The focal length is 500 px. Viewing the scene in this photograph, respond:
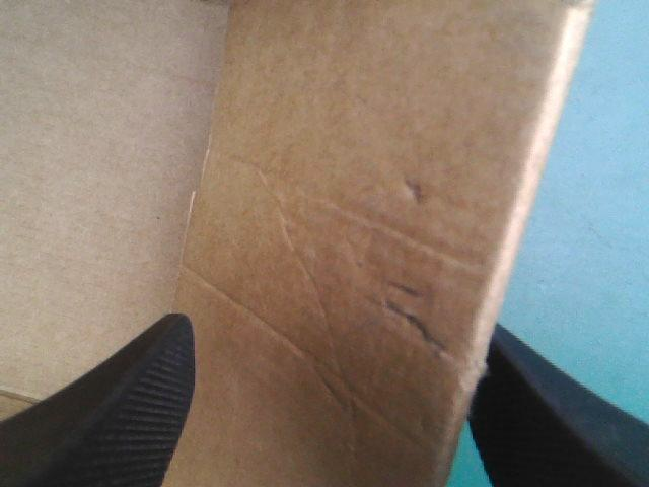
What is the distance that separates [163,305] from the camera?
19.9cm

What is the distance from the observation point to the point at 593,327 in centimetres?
18.9

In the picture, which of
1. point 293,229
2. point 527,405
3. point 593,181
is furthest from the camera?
point 593,181

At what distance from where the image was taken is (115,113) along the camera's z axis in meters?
0.186

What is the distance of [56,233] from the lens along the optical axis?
0.650ft

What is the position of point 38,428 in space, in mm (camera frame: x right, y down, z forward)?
(-41, 30, 72)

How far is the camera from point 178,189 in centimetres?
18.9

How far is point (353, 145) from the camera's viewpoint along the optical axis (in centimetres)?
10.7

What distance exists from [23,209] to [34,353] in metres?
0.061

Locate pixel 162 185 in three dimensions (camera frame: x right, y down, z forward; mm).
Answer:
(-60, -13, 189)

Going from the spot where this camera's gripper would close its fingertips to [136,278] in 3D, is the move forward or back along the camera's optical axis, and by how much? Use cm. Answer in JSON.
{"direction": "forward", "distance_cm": 7.6}

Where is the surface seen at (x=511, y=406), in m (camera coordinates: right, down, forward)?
(0.035, 0.035, 0.095)

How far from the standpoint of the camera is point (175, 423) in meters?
0.110

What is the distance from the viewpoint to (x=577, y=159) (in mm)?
177

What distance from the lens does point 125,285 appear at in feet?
0.654

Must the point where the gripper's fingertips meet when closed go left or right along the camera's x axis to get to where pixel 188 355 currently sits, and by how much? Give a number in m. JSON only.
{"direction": "left", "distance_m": 0.033}

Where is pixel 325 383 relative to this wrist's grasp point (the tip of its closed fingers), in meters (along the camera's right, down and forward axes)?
(-0.001, 0.004, -0.010)

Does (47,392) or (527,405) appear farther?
(47,392)

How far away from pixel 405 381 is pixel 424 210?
3.3 centimetres

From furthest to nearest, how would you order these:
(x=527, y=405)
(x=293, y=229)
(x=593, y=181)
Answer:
(x=593, y=181) → (x=293, y=229) → (x=527, y=405)

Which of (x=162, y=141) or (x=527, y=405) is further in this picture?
(x=162, y=141)

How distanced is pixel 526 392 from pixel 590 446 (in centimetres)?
1.9

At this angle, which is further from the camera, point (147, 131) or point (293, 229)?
point (147, 131)

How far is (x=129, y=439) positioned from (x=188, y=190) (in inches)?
4.51

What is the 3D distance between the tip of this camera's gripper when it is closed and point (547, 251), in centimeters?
10.4

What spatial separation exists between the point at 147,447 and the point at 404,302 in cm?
5.6

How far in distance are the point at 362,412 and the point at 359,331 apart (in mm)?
16
